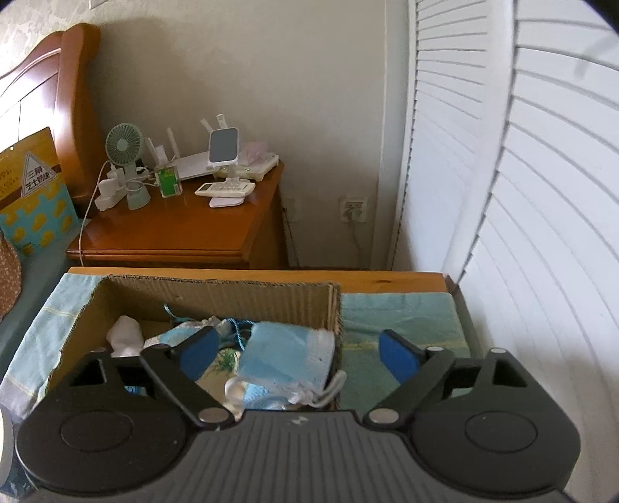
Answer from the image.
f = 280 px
Out of the spot at (99, 255) and the spot at (435, 363), closest to the camera is the spot at (435, 363).
A straight line from the spot at (360, 156) to the spot at (184, 203) would be 18.9 inches long.
The scene depth at the spot at (184, 203) is 23.9 inches.
